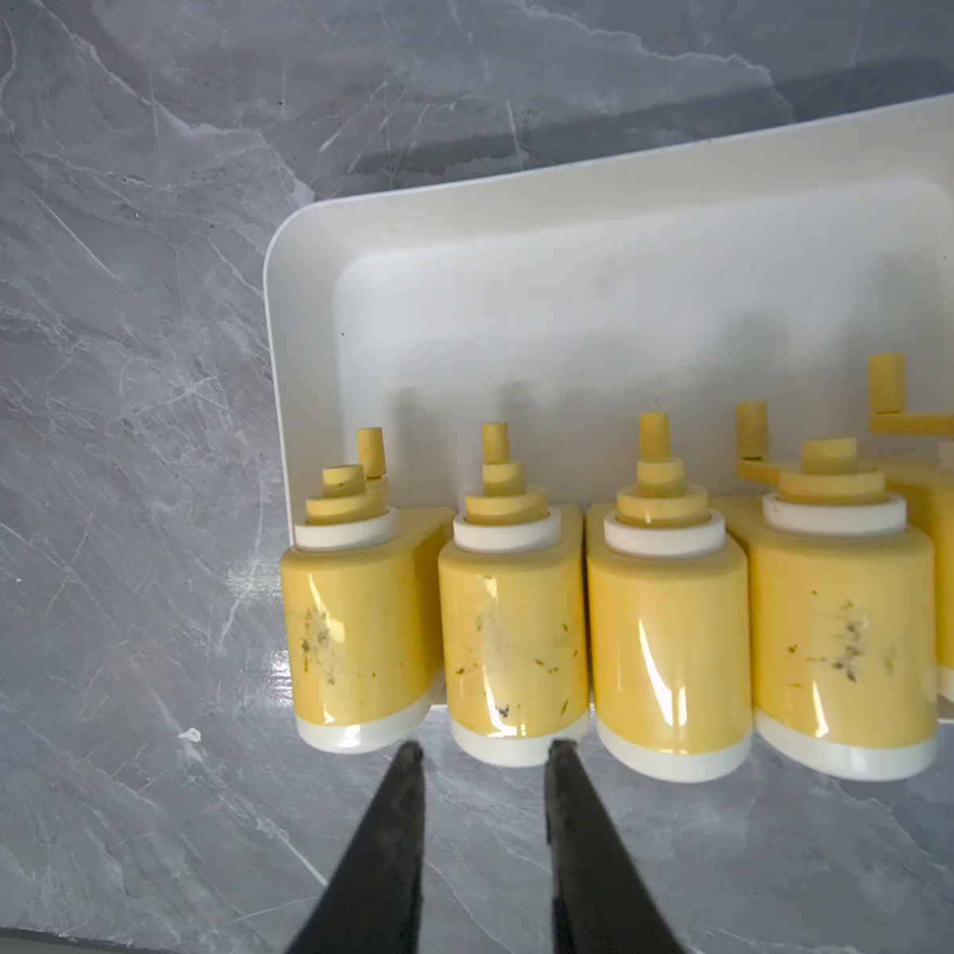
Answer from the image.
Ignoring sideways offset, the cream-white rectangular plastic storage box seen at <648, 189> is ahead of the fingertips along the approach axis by 16.0 centimetres.
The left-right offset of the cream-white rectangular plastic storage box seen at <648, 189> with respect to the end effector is 5.9 centimetres right.
